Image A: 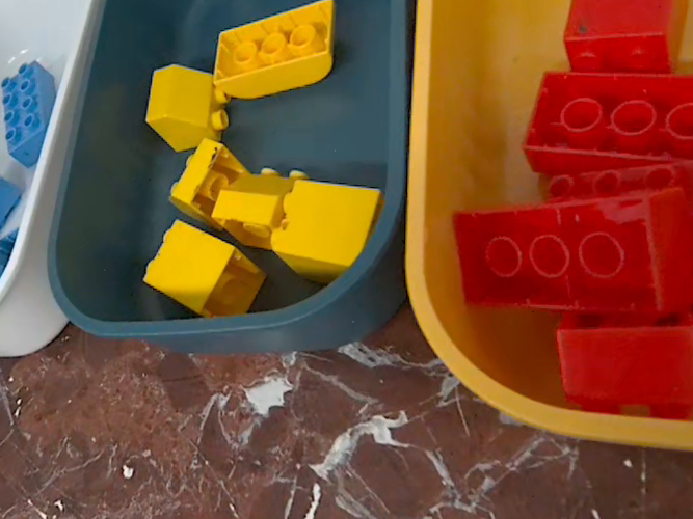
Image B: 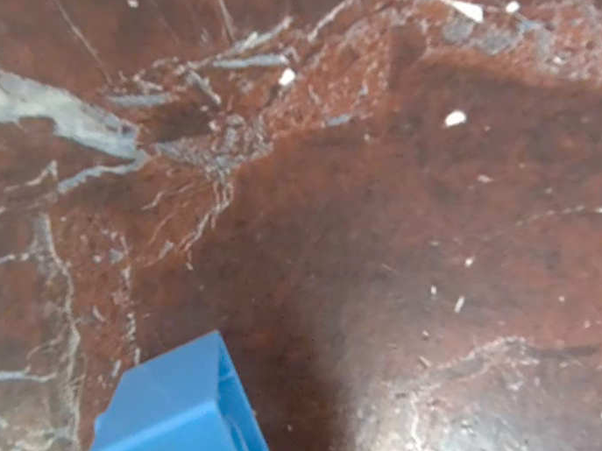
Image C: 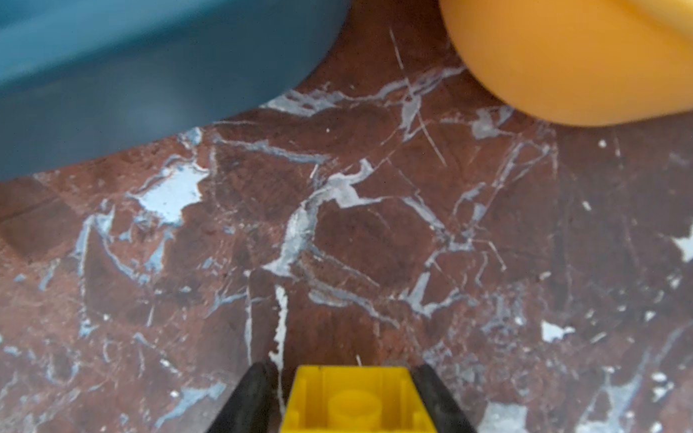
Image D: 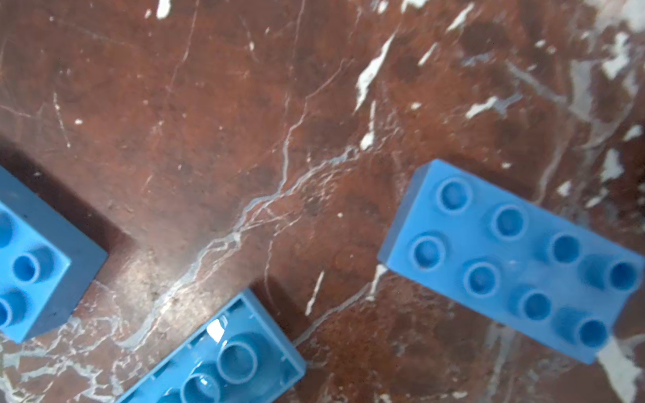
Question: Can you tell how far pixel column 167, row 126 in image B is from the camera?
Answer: 4.0 inches

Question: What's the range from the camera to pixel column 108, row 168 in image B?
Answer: 4.0 inches

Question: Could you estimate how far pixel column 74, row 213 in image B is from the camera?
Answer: 4.0 inches

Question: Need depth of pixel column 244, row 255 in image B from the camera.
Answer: 4.2 inches

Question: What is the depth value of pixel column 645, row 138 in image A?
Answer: 10.8 inches

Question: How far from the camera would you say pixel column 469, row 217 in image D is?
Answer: 3.9 inches

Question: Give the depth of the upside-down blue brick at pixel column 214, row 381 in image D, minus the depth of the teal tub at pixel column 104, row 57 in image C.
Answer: 2.7 inches

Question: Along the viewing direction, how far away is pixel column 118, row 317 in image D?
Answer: 4.7 inches

